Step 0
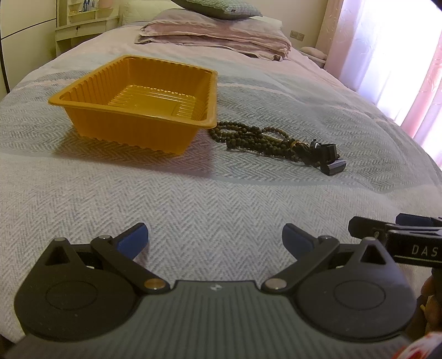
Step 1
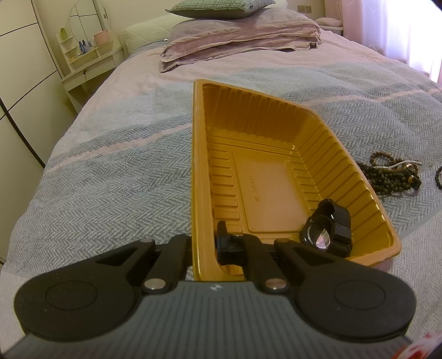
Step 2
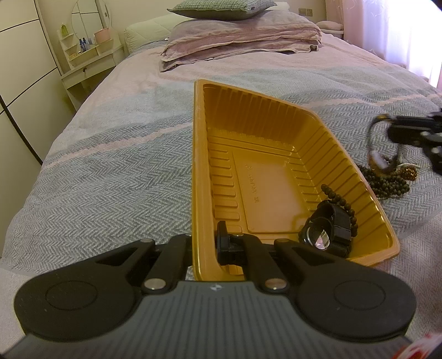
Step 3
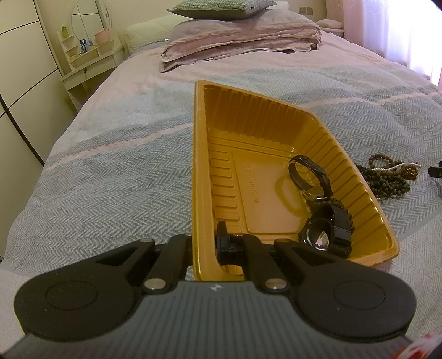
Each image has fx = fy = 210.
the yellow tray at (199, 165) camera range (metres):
0.158
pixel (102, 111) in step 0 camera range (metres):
0.188
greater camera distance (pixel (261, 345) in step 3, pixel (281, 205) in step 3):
pixel (281, 205) in step 3
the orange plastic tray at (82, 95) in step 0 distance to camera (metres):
0.229
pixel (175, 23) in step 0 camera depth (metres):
0.728
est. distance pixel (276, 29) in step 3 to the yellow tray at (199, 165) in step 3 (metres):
0.869
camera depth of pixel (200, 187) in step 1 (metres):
0.137
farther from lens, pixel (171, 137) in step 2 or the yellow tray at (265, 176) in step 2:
pixel (171, 137) in step 2
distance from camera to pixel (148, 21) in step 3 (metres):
1.335
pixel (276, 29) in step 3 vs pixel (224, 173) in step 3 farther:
pixel (276, 29) in step 3
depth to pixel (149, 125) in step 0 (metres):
0.208
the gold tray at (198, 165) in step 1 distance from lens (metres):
0.151
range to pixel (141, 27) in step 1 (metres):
1.325
